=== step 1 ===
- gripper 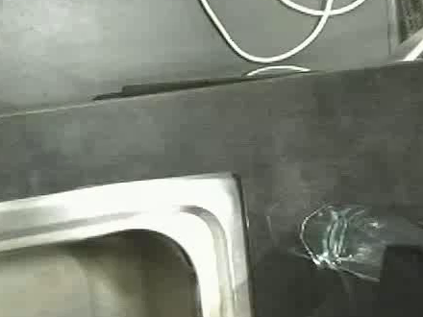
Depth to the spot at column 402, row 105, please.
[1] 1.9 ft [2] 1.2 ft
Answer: 1
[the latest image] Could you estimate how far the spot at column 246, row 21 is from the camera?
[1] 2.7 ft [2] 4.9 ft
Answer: 2
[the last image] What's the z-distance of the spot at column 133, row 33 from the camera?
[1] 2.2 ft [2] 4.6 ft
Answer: 2
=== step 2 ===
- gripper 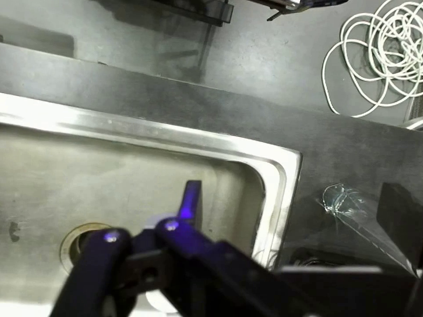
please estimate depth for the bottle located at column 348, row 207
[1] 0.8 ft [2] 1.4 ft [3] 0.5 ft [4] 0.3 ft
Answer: 2
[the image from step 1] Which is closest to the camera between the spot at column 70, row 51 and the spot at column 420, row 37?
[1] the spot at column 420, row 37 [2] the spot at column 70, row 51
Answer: 1
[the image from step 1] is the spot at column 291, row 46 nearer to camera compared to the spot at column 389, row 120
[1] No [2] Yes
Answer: 1
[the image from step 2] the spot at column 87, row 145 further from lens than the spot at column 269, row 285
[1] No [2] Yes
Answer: 2
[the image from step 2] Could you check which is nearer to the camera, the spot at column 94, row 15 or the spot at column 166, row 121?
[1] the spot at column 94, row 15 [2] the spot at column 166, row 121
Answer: 2
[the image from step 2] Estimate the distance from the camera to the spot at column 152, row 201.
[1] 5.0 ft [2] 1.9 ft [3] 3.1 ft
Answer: 2
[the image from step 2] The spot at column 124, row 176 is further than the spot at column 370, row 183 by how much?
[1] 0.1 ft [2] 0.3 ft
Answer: 2
